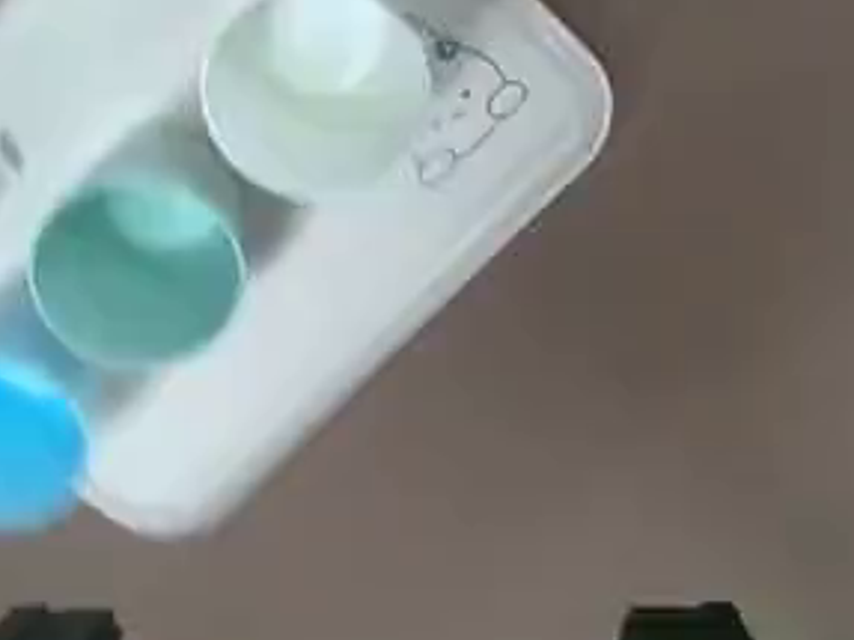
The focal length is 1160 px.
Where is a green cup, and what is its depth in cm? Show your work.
Pixel: (138, 269)
Opposite edges: (60, 342), (234, 183)
Size in pixels = √((234 - 60)² + (342 - 183)²) = 236 px
Actual size ≈ 8.7 cm
Depth = focal length · actual size / size in pixels = 1160 · 8.7 / 236 = 42.8 cm
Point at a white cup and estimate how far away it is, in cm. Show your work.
Pixel: (316, 78)
Opposite edges: (238, 169), (394, 13)
Size in pixels = √((394 - 238)² + (169 - 13)²) = 221 px
Actual size ≈ 8.8 cm
Depth = focal length · actual size / size in pixels = 1160 · 8.8 / 221 = 46.2 cm
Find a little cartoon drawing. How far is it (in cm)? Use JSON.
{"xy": [477, 90], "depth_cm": 47.6}
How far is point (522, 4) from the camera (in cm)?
46.1
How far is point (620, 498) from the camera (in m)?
0.575
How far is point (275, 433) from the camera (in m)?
0.537
